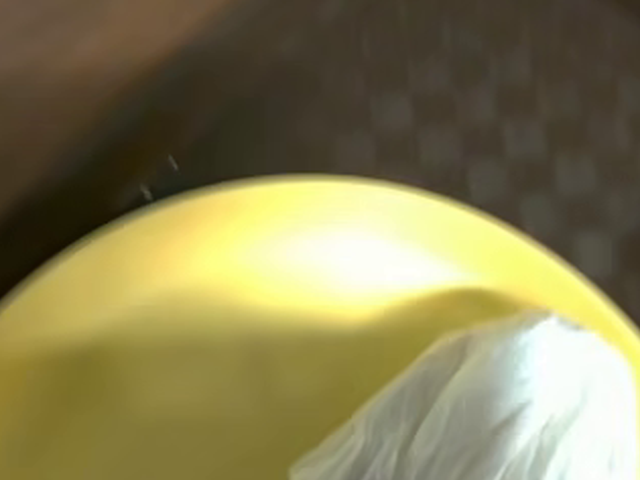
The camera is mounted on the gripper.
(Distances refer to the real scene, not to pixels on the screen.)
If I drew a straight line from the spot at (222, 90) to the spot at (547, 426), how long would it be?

5.2 inches

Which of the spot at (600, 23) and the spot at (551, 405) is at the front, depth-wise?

the spot at (551, 405)

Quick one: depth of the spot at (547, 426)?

5.1 inches

